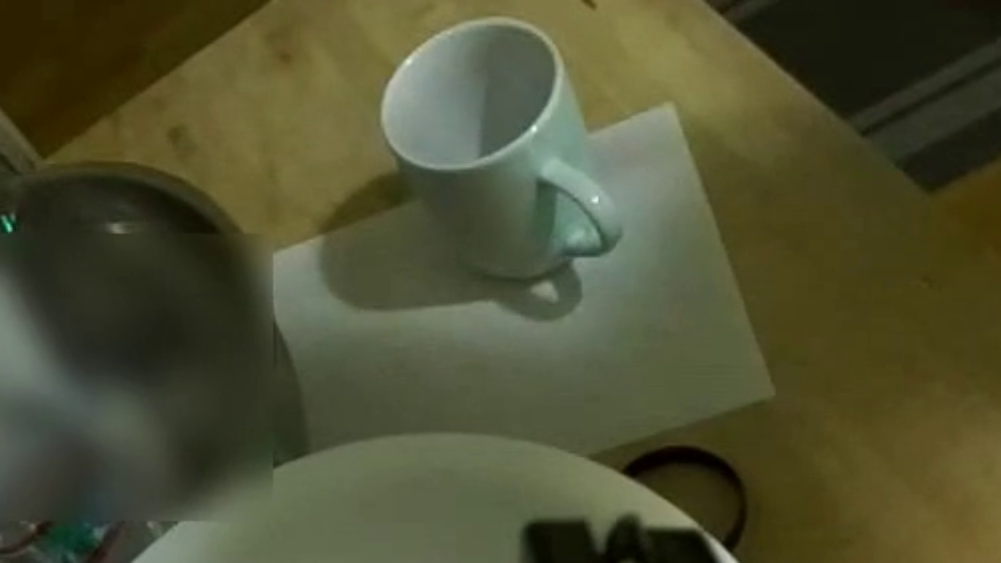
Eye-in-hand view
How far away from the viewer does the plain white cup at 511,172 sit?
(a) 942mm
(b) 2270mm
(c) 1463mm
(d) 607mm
d

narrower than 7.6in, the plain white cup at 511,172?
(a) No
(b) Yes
b

